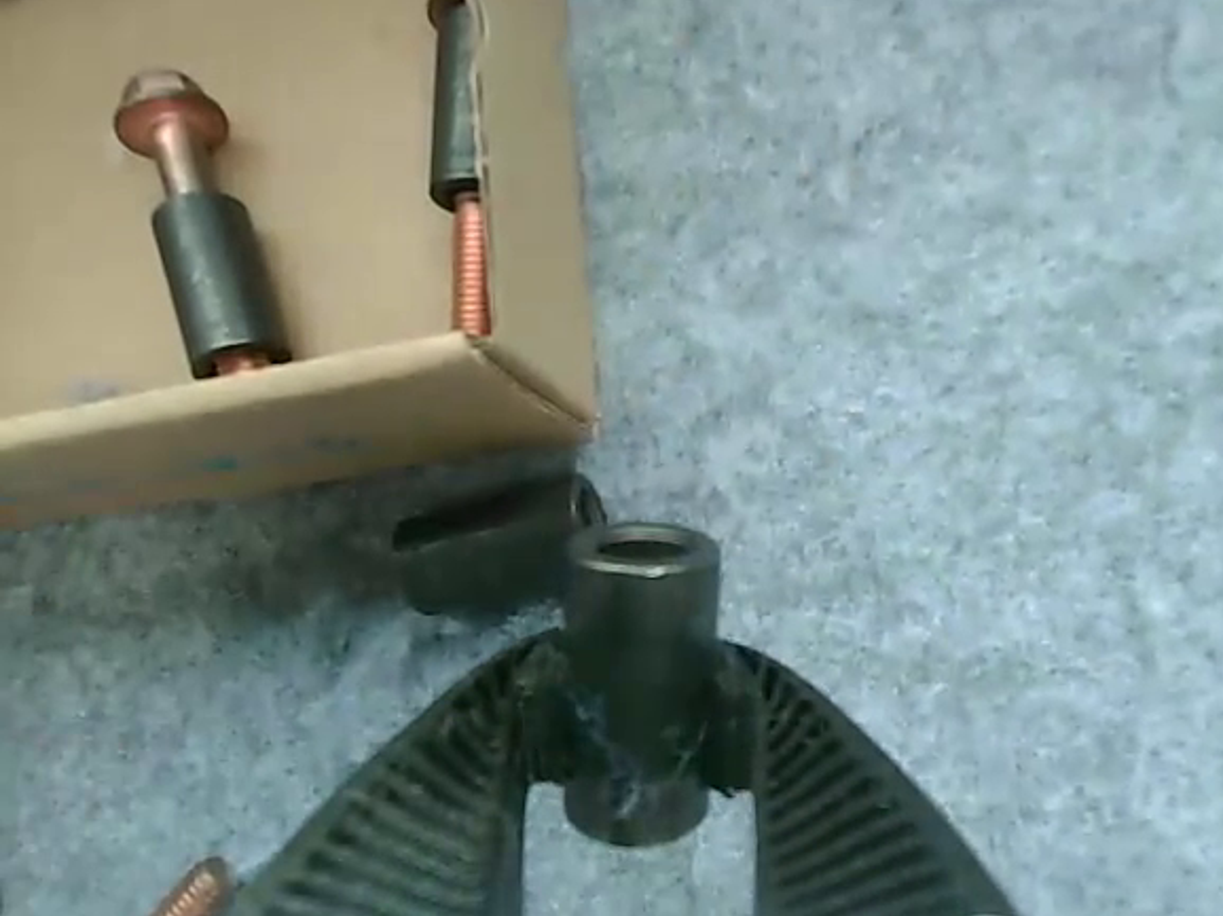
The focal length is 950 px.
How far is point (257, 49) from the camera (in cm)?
20.6
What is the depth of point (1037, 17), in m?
0.17
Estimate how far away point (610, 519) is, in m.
0.17
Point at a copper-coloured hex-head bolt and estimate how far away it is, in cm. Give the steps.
Location: (166, 119)
Edges: (131, 80), (211, 168)
Apparent span = √((211 - 131)² + (168 - 80)²) = 119 px
Actual span ≈ 2.3 cm
Distance = focal length · actual span / apparent span = 950 · 2.3 / 119 = 18.4 cm
